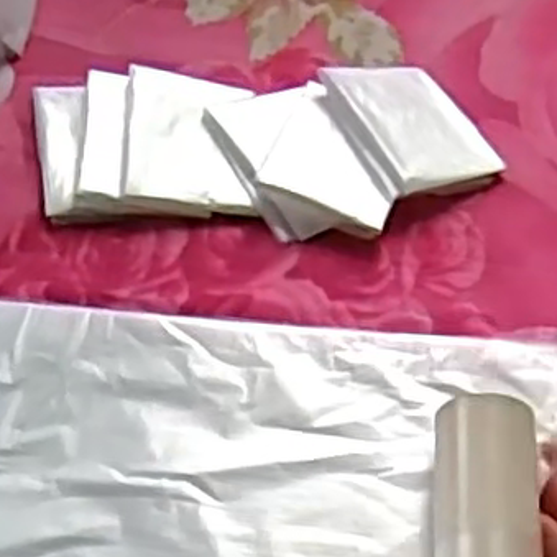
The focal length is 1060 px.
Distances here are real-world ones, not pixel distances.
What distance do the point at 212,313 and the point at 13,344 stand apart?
3.37 inches

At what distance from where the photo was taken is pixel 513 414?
1.329 ft

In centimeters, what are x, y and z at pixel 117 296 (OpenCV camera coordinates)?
(-7.1, 0.8, 47.2)

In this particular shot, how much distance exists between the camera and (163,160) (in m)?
0.507

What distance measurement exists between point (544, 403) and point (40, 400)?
0.206m

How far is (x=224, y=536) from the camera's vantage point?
1.330ft

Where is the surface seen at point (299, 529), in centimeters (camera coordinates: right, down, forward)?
(0.8, 9.8, 40.7)

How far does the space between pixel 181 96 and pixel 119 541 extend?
0.757 feet

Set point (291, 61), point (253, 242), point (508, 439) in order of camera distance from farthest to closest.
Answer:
point (291, 61), point (253, 242), point (508, 439)

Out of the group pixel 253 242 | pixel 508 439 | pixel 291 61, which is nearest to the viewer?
pixel 508 439

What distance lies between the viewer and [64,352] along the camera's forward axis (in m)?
0.448

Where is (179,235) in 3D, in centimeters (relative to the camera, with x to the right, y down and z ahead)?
(-4.5, -1.9, 49.5)

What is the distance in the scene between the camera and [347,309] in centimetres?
47.5

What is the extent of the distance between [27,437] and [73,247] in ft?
0.331

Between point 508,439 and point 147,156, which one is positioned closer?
point 508,439

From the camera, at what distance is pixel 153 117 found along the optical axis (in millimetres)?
521

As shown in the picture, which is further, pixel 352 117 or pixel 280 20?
pixel 280 20

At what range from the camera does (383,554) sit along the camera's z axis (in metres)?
0.401

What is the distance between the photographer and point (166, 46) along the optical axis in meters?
0.568

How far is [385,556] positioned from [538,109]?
0.266 meters

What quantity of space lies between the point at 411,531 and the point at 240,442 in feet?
0.255

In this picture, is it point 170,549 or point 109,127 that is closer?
point 170,549

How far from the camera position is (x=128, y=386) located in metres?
0.442
